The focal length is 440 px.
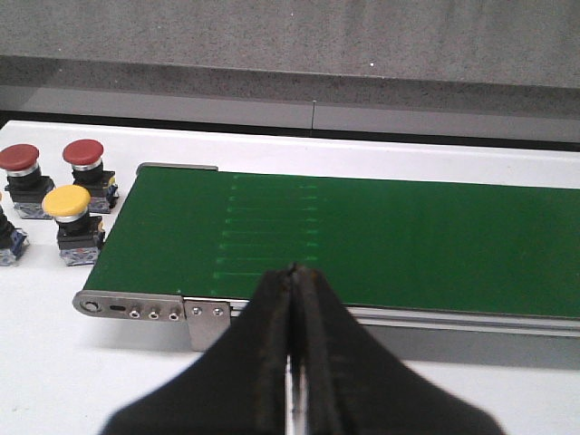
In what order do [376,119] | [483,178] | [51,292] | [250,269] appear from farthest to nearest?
[376,119] → [483,178] → [51,292] → [250,269]

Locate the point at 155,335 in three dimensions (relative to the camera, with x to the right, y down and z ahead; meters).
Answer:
(-0.115, 0.118, 0.380)

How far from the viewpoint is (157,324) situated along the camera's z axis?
0.387 meters

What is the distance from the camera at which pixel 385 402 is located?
0.065 meters

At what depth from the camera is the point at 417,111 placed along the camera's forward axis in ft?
1.888

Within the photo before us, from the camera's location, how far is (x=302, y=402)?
9.2 cm

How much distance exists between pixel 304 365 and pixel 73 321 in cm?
35.9

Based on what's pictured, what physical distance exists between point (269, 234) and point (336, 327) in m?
0.294

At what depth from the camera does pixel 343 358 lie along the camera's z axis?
0.077 m

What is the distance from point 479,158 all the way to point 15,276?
544 millimetres

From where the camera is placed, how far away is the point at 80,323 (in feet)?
1.262

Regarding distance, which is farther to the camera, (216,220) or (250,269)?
(216,220)

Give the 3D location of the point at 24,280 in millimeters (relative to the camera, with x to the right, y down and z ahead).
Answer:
(-246, 77, 414)

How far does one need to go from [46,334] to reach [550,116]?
1.995 ft

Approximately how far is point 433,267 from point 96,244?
11.90 inches

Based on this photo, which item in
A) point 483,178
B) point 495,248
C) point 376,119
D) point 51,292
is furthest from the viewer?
point 376,119

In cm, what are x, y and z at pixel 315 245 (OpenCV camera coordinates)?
(2.1, 4.0, 37.2)

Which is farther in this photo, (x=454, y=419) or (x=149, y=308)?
(x=149, y=308)

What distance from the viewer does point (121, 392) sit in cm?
34.3

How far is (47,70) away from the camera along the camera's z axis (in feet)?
1.833

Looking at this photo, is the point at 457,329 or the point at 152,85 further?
the point at 152,85

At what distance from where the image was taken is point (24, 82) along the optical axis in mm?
574

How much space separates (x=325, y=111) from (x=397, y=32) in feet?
0.579
